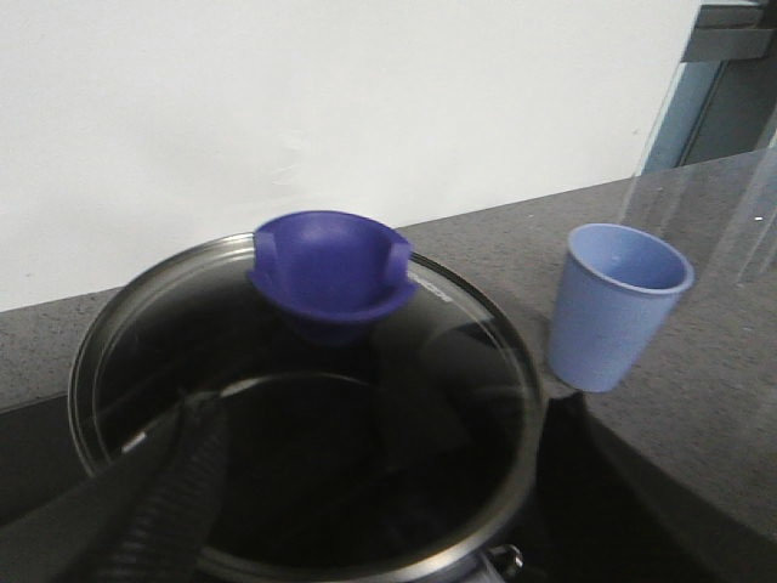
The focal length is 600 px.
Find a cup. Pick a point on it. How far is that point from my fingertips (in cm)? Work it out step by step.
Where the fingertips would meet: at (387, 437), depth ≈ 11.6 cm
Cup: at (613, 324), depth ≈ 39.1 cm
Ahead = object depth − fingertip depth = 39.1 − 11.6 = 27.5 cm
Right of the fingertips ≈ 14.6 cm
Down from the fingertips ≈ 0.4 cm
Distance = √(ahead² + right² + down²) = √(27.5² + 14.6² + 0.4²) = 31.1 cm
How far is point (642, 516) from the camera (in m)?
0.08
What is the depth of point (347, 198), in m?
0.53
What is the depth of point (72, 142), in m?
0.38
